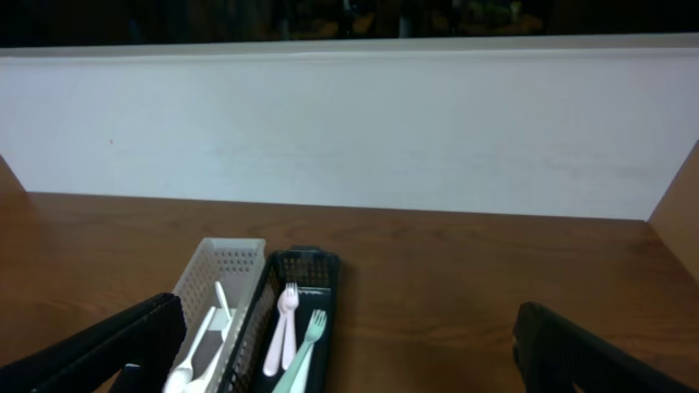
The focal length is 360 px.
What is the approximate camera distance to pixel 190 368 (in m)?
0.554

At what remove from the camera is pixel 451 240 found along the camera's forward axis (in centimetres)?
75.8

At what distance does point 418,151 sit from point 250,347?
48.7 centimetres

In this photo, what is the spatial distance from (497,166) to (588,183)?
0.192 metres

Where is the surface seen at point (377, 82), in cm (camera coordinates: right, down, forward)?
(5.9, -21.4, 67.4)

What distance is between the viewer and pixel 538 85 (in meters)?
0.633

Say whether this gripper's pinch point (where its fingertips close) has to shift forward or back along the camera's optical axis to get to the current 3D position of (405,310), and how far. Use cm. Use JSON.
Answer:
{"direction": "forward", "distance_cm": 52.9}

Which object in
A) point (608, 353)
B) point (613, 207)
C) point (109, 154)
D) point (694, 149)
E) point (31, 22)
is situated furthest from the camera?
point (31, 22)

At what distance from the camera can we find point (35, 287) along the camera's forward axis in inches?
28.37

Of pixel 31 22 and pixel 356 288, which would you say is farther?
pixel 31 22

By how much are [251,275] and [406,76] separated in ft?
1.481

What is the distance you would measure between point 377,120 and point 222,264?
41.7 centimetres

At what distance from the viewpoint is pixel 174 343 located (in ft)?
0.308

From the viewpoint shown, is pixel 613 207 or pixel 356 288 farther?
pixel 613 207

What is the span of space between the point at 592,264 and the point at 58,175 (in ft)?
4.254

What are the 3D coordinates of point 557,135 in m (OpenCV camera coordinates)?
(0.409, -0.115, 0.681)

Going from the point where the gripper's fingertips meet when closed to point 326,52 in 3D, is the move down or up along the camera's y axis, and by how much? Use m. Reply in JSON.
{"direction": "up", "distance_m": 0.299}

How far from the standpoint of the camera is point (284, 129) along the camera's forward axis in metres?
0.763

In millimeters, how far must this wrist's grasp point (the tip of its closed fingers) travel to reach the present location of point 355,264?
636

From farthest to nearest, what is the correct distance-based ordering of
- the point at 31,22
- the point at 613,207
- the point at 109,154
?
the point at 31,22 → the point at 109,154 → the point at 613,207

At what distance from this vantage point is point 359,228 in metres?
0.809

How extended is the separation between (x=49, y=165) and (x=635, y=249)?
1.399 metres

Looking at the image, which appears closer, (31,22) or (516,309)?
(516,309)

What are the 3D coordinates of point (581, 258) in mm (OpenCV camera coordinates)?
(466, 125, 696)

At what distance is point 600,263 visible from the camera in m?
0.683

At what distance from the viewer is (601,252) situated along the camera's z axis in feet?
2.316

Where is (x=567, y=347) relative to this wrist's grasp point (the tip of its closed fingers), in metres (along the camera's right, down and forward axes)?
(0.047, -0.003, -0.021)
